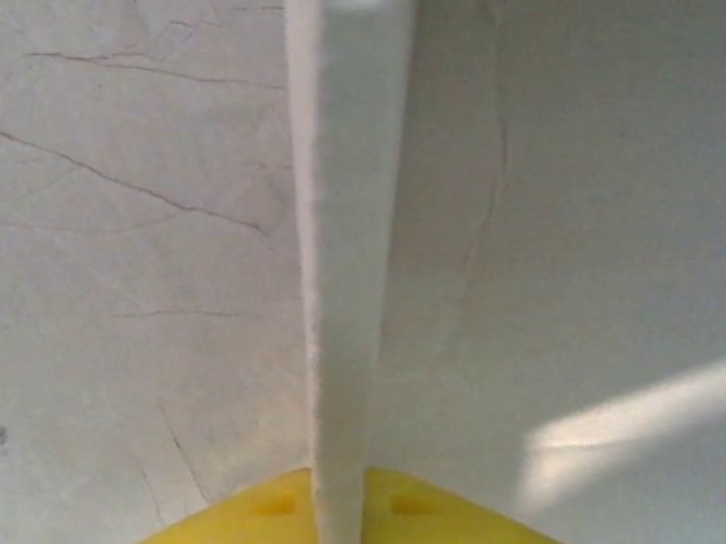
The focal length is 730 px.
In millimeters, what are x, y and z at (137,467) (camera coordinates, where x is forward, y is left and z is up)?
(135, 42, -36)

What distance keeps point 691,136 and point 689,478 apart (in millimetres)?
63

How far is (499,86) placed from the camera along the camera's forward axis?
5.21 inches

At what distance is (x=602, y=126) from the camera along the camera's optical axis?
13.3 cm

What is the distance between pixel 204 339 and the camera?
0.445ft

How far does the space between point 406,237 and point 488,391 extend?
0.104ft

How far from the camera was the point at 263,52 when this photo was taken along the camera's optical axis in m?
0.135

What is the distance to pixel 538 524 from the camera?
0.445ft

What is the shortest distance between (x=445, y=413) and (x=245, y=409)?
37 mm

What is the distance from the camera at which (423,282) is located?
0.133 m

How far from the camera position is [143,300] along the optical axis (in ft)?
0.443

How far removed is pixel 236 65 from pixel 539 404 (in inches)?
3.32

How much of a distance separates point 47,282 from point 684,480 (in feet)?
0.405

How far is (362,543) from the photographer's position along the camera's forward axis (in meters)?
0.073

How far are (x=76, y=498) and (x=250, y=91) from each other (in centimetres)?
8.3

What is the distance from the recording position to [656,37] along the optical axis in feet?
0.433

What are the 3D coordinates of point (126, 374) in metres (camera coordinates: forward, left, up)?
(0.135, 0.044, -0.019)

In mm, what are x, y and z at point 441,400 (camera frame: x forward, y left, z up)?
(134, -14, -23)
